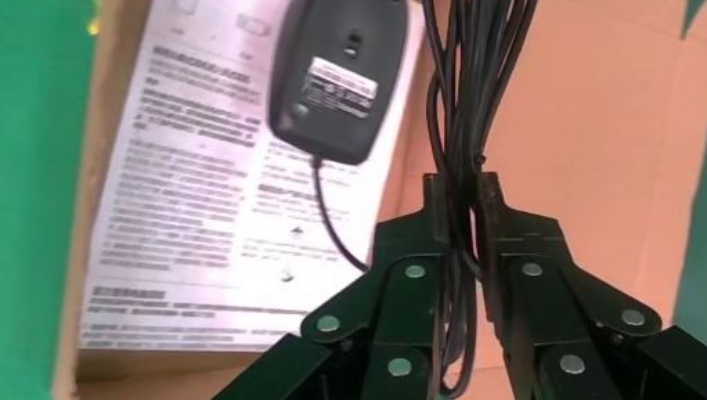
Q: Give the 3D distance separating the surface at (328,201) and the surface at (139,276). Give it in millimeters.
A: My estimate is 99 millimetres.
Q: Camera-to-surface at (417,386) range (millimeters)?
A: The depth is 85 millimetres.
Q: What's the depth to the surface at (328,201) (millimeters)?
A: The surface at (328,201) sits about 324 millimetres away.
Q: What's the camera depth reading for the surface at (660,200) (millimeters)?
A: 404 millimetres, roughly.
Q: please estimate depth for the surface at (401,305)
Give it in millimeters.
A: About 105 millimetres.
